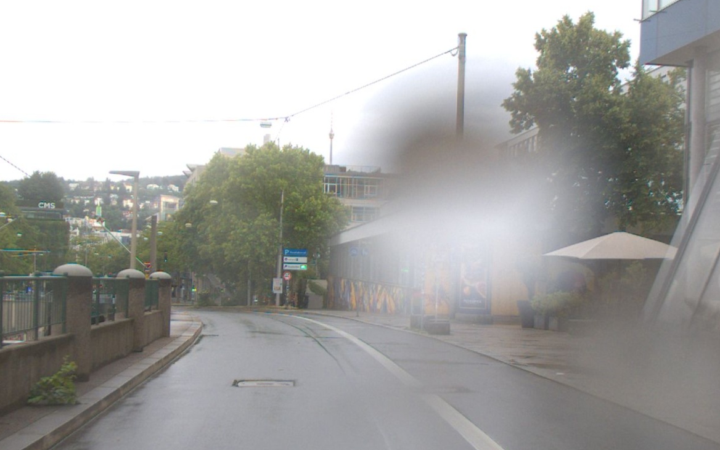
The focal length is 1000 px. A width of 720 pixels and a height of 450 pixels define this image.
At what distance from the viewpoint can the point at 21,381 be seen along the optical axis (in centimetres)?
989

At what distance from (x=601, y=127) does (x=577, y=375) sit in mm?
24670

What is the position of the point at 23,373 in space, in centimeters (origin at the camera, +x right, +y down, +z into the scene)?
(-339, 142, 992)

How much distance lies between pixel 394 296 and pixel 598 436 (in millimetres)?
40893

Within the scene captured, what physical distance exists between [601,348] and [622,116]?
17.9 m

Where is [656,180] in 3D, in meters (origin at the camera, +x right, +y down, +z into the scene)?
(11.11, -1.57, 37.49)

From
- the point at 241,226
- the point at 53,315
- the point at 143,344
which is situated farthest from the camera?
the point at 241,226

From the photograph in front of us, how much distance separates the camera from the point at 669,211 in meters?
38.7

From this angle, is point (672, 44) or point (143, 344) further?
point (672, 44)

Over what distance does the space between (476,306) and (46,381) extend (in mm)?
29861

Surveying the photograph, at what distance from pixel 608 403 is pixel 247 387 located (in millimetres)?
4752

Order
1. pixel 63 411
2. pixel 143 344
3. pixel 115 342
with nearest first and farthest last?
pixel 63 411
pixel 115 342
pixel 143 344

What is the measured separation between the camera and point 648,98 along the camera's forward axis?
126 feet

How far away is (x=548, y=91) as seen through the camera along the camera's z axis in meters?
38.4

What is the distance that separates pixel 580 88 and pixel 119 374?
30381 mm

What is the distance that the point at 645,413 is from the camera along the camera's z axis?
35.5ft

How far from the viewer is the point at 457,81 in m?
41.6

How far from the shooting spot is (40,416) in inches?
374

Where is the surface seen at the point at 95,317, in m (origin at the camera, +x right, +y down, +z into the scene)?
(-3.76, 1.26, 14.12)

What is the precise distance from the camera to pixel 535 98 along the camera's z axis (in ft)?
127

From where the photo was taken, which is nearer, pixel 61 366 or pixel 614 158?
pixel 61 366

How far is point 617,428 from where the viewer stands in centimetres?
973

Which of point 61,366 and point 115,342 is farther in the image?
point 115,342
